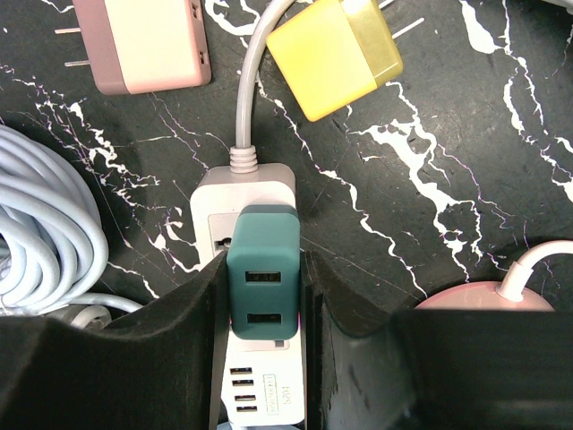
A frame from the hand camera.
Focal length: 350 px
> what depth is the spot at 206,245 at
Around 170 mm
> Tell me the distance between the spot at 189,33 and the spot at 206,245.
Around 92 mm
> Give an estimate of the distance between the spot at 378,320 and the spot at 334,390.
Around 17 mm
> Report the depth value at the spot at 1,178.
Around 141 mm
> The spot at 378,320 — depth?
Around 75 mm
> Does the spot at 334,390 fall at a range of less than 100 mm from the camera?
Yes
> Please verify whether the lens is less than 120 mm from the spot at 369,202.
No
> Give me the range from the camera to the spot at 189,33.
Around 139 mm
